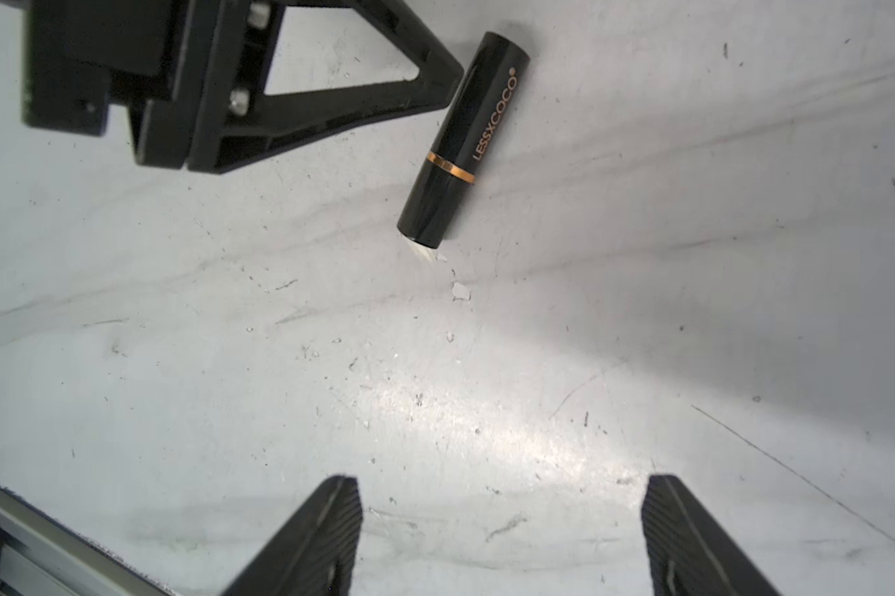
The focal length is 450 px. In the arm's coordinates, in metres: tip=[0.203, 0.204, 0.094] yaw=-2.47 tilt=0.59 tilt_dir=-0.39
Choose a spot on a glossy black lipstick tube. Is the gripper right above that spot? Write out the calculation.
Glossy black lipstick tube: at (494, 75)
Where the gripper would land: (568, 393)
Offset right in the image ≈ -0.026 m
Offset up in the image ≈ 0.114 m
Image right, in the arm's axes = (cos(yaw), sin(yaw)) = (cos(-2.47), sin(-2.47)) = (-0.783, -0.622)
Image up, in the arm's axes = (-sin(yaw), cos(yaw)) = (0.622, -0.783)
Move = offset right · image right + offset up · image up = -0.026 · (-0.783, -0.622) + 0.114 · (0.622, -0.783) = (0.091, -0.073) m
New position = tip + move = (0.203, 0.204) + (0.091, -0.073) = (0.294, 0.131) m
Length of the move = √(0.091² + (-0.073)²) = 0.117 m
Lined up (within 0.02 m)? 0.117 ≥ 0.02, so no
